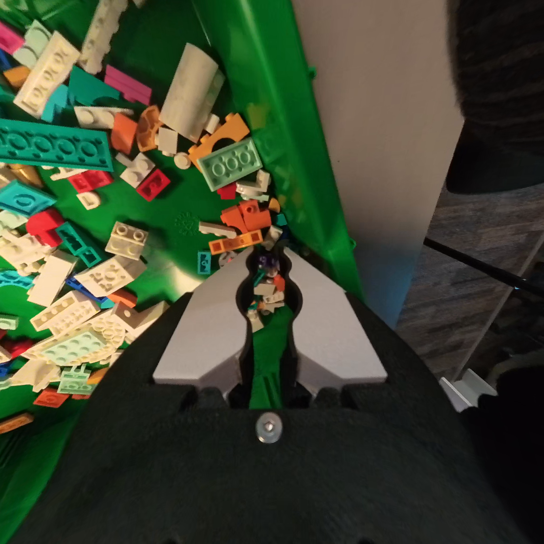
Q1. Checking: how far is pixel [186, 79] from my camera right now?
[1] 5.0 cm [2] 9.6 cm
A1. 2

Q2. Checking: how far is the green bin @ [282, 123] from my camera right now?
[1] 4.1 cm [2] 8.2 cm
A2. 2

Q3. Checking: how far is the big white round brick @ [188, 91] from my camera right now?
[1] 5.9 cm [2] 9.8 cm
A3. 2

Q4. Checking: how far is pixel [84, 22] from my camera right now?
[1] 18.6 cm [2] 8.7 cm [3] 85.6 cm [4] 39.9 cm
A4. 2

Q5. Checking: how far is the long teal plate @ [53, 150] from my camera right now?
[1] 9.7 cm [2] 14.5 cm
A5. 1

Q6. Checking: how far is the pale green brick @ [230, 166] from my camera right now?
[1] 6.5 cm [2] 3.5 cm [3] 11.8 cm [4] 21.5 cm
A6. 3

